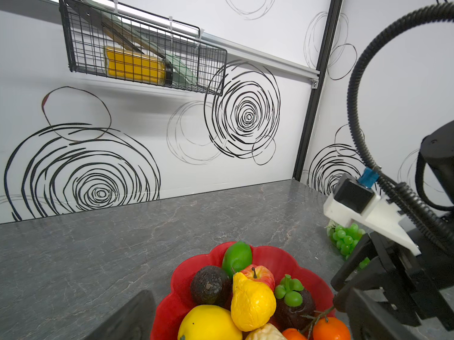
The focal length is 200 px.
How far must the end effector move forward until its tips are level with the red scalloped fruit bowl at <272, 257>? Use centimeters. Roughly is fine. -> Approximately 22 centimeters.
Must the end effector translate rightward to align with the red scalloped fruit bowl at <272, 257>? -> Yes.
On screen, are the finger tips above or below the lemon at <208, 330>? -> Above.
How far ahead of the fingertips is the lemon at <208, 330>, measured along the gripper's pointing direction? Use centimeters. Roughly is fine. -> Approximately 7 centimeters.
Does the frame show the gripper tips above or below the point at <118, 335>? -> Above.
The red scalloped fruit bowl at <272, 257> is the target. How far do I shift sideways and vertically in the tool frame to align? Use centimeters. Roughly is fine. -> Right by 4 centimeters, down by 20 centimeters.
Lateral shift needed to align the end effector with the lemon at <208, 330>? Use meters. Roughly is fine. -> Left by 0.05 meters.
